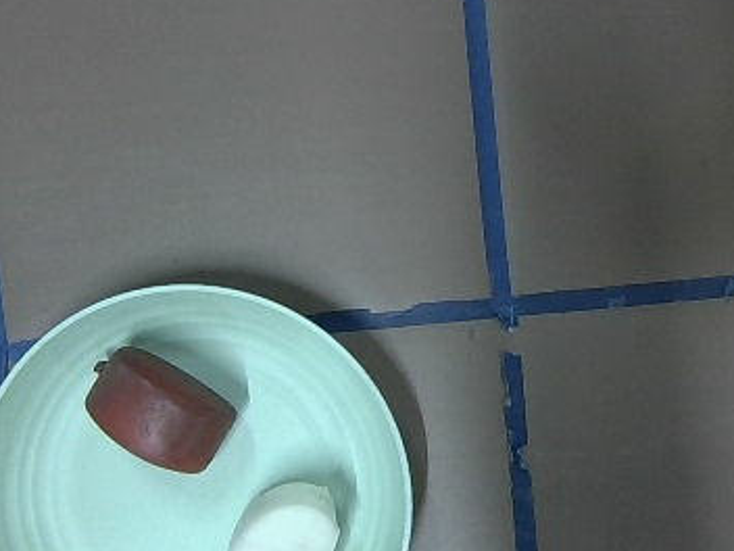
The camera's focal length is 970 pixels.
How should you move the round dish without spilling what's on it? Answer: Grip it firmly by the rim and keep it level while moving it slowly.
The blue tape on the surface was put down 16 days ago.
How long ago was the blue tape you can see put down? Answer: The blue tape was put down 16 days ago.
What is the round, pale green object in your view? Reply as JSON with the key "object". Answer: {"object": "plate"}
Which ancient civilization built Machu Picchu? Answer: The Inca
Work out how far pixel x=149, y=437 is from the camera's viewpoint. In millimeters, please. Number only. Answer: 425
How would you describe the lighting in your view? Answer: Rather dim, with soft shadows
